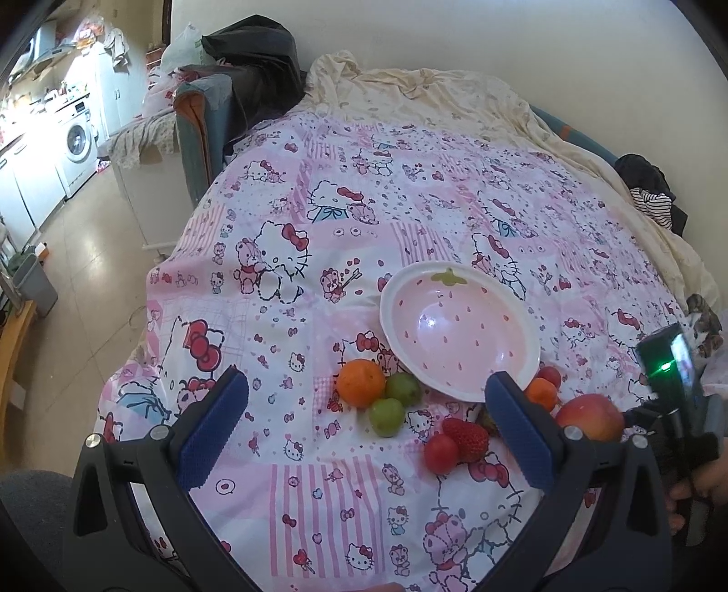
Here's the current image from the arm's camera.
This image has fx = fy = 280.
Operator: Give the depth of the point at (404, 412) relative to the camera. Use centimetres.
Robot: 21.6 cm
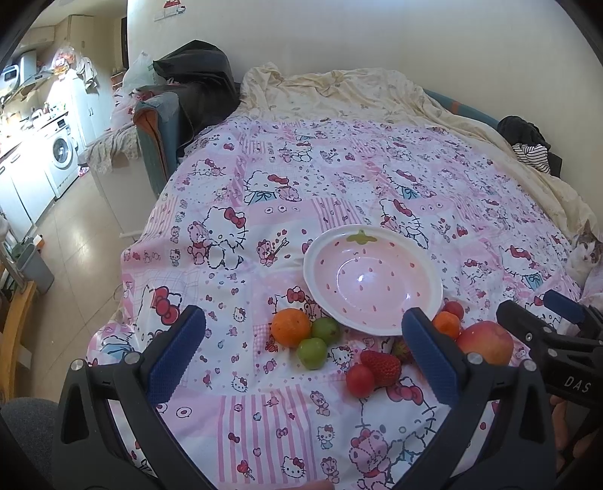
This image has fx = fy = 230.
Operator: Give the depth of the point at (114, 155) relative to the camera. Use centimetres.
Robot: 55.6 cm
